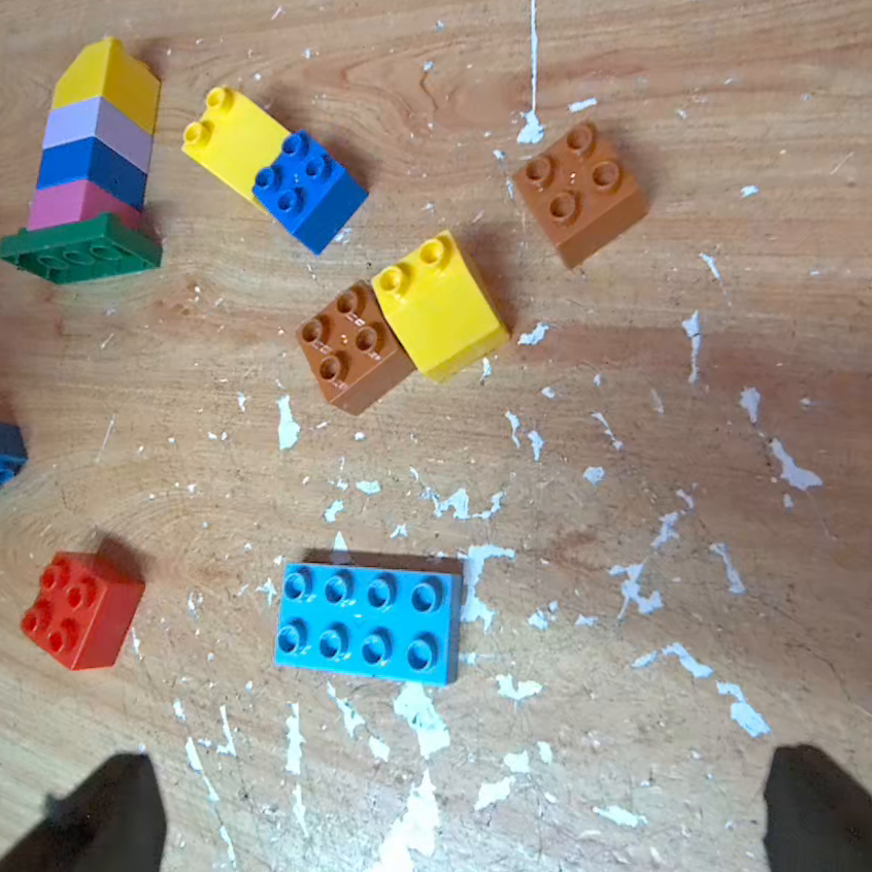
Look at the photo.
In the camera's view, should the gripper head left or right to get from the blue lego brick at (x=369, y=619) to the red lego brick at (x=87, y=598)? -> left
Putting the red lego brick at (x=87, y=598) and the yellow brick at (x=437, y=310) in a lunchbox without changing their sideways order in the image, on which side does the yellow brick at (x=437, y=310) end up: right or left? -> right
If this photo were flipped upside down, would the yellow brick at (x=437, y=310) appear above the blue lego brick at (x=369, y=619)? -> no
